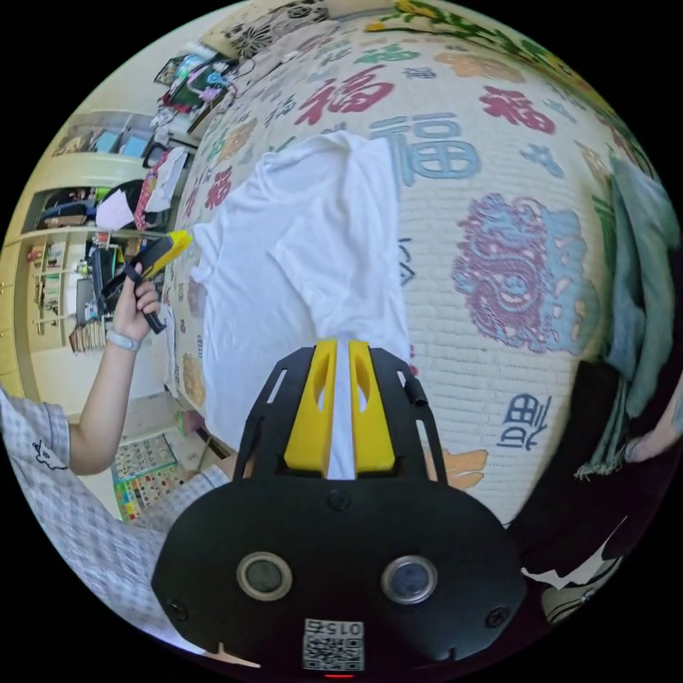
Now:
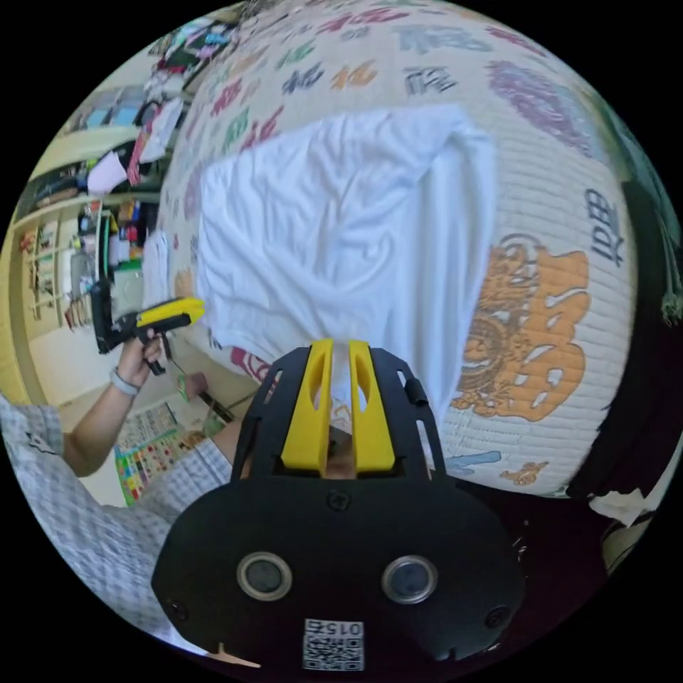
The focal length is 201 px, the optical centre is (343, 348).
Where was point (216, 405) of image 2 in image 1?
[212, 442]
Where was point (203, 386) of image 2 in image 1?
[200, 423]
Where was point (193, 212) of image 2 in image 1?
[197, 310]
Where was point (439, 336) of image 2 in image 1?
hidden
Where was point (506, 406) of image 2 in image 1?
hidden
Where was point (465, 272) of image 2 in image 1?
hidden
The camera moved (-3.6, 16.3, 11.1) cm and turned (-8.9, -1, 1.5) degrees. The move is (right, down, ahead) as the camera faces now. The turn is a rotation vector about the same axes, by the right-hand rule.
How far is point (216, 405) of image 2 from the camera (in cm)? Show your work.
Same point in image 1: (212, 442)
Lens distortion: too large to triangulate
Estimated depth ≈ 167.8 cm
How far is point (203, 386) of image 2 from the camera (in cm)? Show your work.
Same point in image 1: (200, 423)
Lens distortion: too large to triangulate
Estimated depth ≈ 172.7 cm
